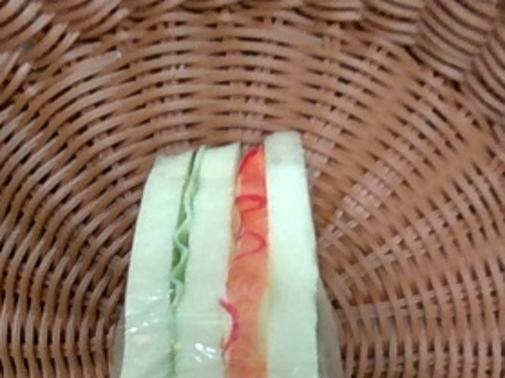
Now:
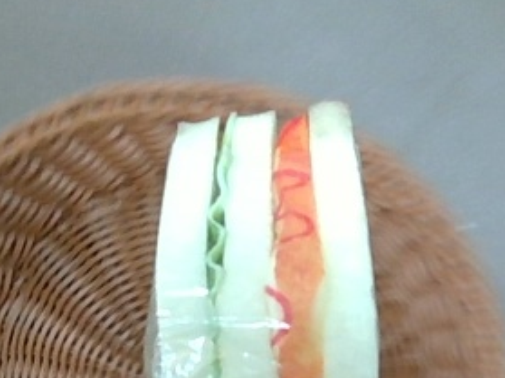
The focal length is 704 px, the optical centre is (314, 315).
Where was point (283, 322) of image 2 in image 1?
moved
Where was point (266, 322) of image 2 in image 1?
moved
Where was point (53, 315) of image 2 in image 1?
[20, 227]
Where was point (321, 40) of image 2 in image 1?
out of view
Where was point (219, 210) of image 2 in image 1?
moved
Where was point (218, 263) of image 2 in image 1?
moved
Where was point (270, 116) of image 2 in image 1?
moved
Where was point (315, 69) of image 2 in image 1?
out of view
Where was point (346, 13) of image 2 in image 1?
out of view
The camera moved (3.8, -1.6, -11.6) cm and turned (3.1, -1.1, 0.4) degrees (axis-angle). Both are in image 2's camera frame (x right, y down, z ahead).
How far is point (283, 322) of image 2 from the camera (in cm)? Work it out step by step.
In image 1: it moved, so can't triangulate
Estimated depth ≈ 13.5 cm
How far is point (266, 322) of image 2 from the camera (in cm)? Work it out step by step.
In image 1: it moved, so can't triangulate
Estimated depth ≈ 13.4 cm
